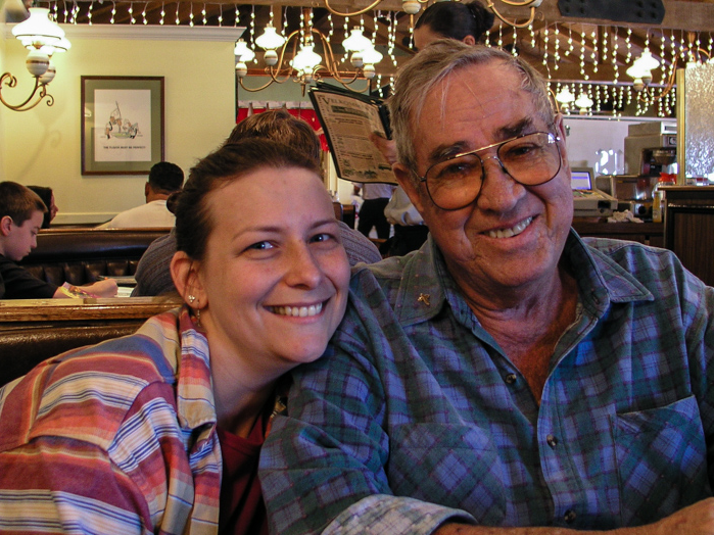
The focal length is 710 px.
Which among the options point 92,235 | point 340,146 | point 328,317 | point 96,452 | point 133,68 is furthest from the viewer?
point 133,68

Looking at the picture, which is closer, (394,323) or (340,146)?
(394,323)

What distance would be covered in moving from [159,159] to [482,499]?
6.51 metres

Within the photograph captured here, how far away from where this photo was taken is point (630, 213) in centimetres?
576

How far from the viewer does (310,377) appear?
3.59ft

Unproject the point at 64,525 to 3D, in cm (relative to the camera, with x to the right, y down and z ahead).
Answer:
(-35, 31, 86)

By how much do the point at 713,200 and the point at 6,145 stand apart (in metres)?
6.05

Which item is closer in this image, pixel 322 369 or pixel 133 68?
pixel 322 369

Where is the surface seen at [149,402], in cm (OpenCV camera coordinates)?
(-28, 18, 97)

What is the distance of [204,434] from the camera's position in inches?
39.9

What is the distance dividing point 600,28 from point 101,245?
29.0 ft

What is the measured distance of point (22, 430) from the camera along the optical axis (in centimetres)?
93

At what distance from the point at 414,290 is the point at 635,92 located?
44.8ft

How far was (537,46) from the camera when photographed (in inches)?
428

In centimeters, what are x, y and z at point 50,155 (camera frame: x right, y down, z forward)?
(-293, -107, 695)

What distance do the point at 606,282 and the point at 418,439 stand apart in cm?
41

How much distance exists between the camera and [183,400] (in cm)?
101

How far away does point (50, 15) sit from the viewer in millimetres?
6495

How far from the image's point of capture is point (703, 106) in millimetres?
4880

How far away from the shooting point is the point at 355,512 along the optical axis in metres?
0.90

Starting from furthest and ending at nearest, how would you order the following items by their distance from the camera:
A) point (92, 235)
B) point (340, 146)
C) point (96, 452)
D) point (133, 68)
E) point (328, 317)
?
point (133, 68) → point (92, 235) → point (340, 146) → point (328, 317) → point (96, 452)

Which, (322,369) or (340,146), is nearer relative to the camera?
(322,369)

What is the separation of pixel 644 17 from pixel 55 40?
19.5 feet
